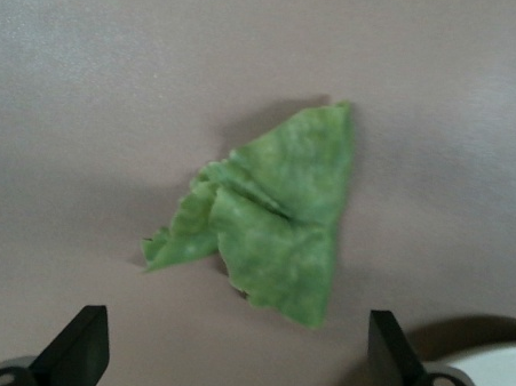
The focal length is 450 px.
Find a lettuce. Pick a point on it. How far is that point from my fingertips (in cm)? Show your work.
Where the fingertips would meet: pixel (238, 331), depth ≈ 16.4 cm
Lettuce: pixel (280, 216), depth ≈ 22.3 cm
Ahead = object depth - fingertip depth = 22.3 - 16.4 = 5.9 cm
Right of the fingertips ≈ 1.7 cm
Down from the fingertips ≈ -3.6 cm
Total distance = √(ahead² + right² + down²) = √(5.9² + 1.7² + (-3.6)²) = 7.1 cm
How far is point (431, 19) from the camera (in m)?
0.22
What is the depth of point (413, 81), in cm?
22.6
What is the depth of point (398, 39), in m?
0.22
